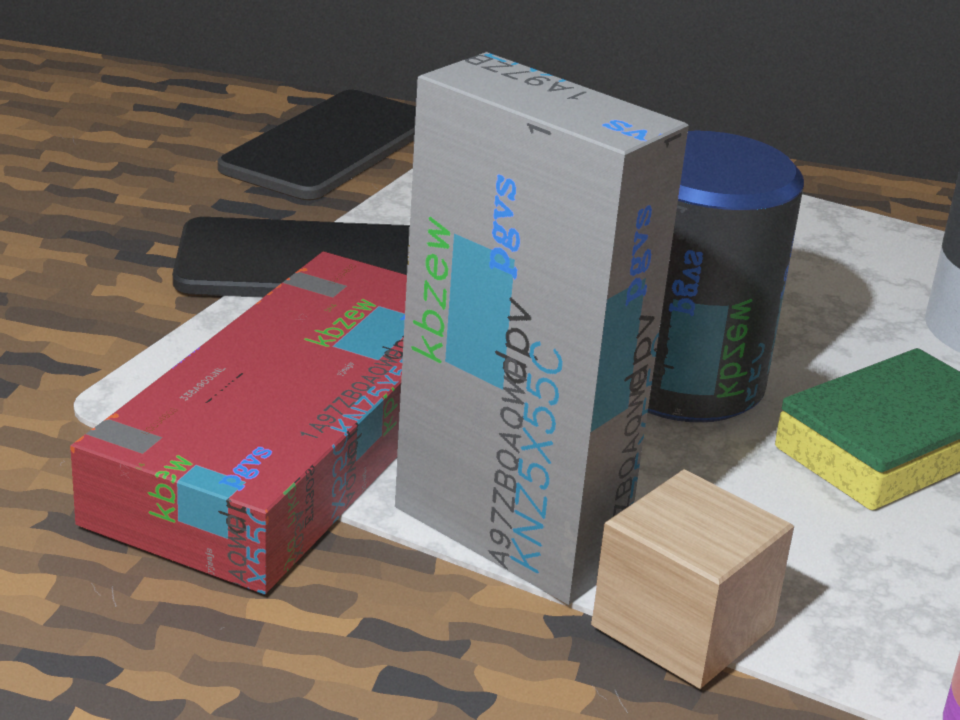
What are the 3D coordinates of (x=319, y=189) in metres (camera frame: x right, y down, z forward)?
(-0.087, -0.092, 0.897)

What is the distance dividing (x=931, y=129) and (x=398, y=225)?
0.511 metres

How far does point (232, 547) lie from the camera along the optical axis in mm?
599

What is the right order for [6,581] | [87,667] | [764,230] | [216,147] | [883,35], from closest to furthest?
[87,667], [6,581], [764,230], [216,147], [883,35]

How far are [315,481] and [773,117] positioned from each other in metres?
0.699

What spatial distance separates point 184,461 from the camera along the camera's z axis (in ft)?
1.991

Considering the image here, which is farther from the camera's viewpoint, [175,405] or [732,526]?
[175,405]

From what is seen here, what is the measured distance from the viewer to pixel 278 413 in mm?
639

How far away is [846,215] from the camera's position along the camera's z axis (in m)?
0.925

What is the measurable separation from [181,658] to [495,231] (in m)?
0.184

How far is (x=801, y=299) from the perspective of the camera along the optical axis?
2.736 feet

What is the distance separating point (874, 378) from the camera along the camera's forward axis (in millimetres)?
719

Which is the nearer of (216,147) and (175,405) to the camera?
(175,405)

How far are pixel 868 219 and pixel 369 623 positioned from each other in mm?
449

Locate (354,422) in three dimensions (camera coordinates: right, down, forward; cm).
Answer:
(-4.8, 2.4, 63.7)

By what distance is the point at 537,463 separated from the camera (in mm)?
593

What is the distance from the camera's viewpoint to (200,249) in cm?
81.7
